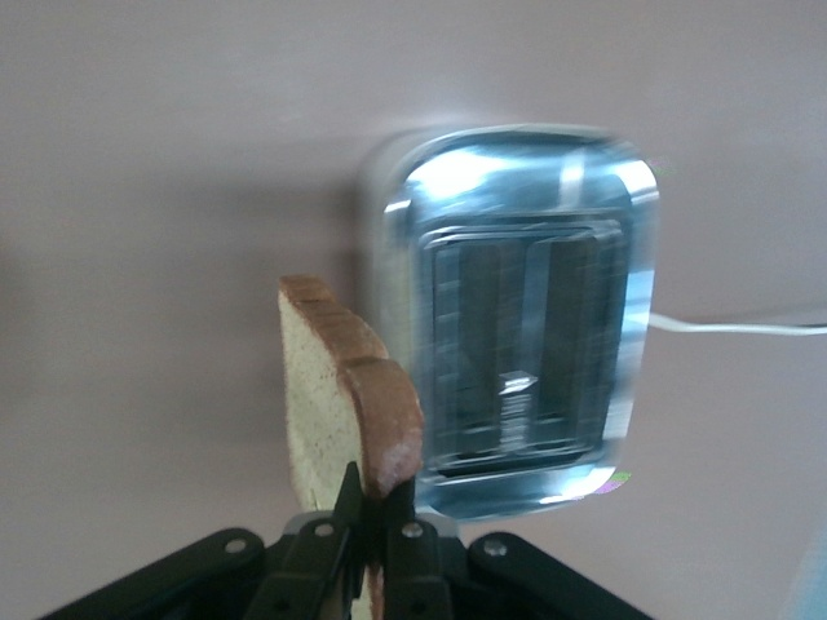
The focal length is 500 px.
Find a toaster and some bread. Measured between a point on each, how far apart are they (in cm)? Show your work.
Toaster: at (509, 235), depth ≈ 27.6 cm
Bread: at (354, 410), depth ≈ 14.3 cm
Difference in the image plane ≈ 9.8 cm
Depth difference = 27.6 − 14.3 = 13.3 cm
Distance = √(difference in the image plane² + depth difference²) = √(9.8² + 13.3²) = 16.5 cm
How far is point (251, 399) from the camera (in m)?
0.473
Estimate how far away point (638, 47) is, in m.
0.433
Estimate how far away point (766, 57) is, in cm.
45.7
